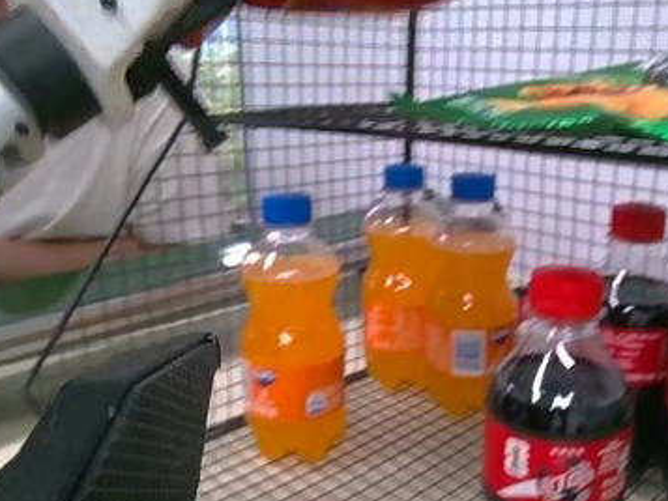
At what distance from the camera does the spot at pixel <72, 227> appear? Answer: Roughly 101.8 cm.
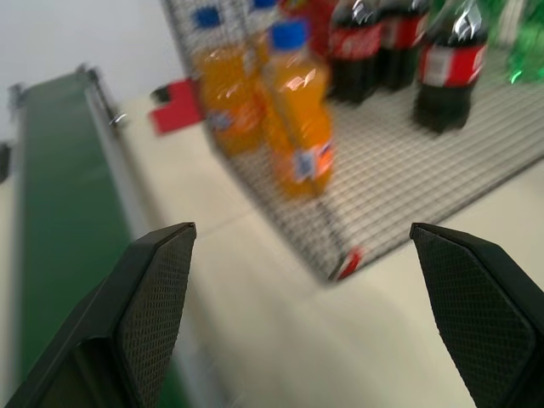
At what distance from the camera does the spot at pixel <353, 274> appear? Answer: Roughly 26.8 cm.
